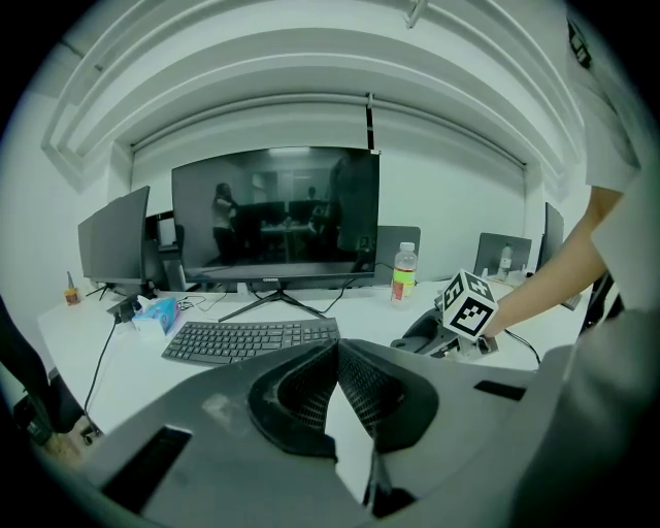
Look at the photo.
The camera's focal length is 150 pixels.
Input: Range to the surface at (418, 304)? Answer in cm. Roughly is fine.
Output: 48 centimetres
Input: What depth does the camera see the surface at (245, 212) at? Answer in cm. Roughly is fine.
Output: 37 centimetres
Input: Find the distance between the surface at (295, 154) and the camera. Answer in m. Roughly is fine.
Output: 0.34 metres
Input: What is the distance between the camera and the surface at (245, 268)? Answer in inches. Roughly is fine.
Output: 16 inches
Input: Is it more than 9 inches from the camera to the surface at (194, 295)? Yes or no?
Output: yes
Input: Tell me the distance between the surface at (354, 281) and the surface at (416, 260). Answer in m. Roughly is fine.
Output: 0.26 metres
